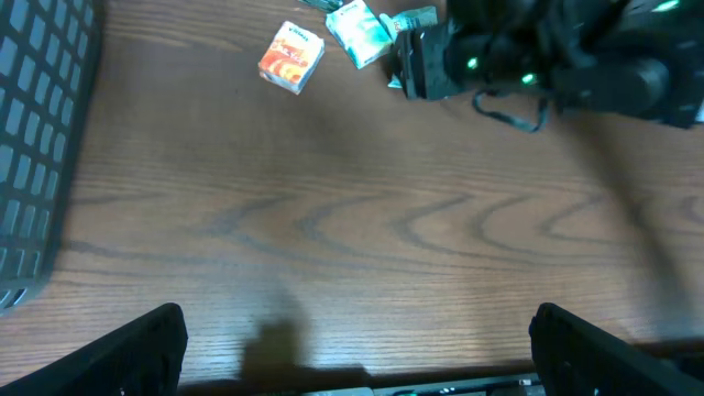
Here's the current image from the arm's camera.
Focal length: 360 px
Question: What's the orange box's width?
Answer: around 56 mm

